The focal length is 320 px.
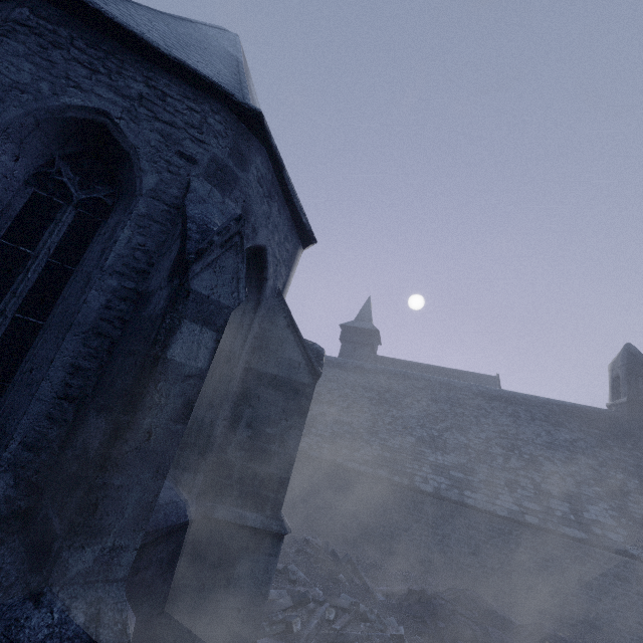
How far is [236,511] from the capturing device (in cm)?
500

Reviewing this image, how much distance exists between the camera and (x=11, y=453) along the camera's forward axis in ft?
8.76

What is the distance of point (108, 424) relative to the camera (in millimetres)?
2410

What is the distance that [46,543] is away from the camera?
2.23 m

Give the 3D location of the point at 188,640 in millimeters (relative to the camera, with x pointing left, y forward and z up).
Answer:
(1842, 4449, -4414)

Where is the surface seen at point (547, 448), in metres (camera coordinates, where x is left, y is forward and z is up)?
(-10.53, 15.01, -5.93)

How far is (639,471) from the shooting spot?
45.5 feet

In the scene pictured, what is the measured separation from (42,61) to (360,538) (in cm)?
1544

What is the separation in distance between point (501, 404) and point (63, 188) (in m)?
20.5

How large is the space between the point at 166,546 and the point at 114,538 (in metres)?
2.25

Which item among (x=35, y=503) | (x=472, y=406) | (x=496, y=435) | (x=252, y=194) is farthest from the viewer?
(x=472, y=406)

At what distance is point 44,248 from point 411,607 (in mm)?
10776

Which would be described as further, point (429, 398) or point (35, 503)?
point (429, 398)

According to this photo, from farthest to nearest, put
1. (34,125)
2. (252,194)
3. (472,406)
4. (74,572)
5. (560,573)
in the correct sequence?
(472,406)
(560,573)
(252,194)
(34,125)
(74,572)

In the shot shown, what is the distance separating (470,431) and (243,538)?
1417 cm

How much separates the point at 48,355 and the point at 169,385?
1420 mm

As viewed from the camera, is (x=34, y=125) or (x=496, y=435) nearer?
(x=34, y=125)

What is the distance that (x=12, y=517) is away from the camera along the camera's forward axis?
260cm

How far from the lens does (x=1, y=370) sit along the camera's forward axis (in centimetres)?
313

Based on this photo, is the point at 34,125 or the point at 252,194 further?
the point at 252,194

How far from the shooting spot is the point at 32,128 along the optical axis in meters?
3.27

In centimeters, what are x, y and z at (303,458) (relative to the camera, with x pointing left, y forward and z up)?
(79, 1451, -619)

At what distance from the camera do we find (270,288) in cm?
584
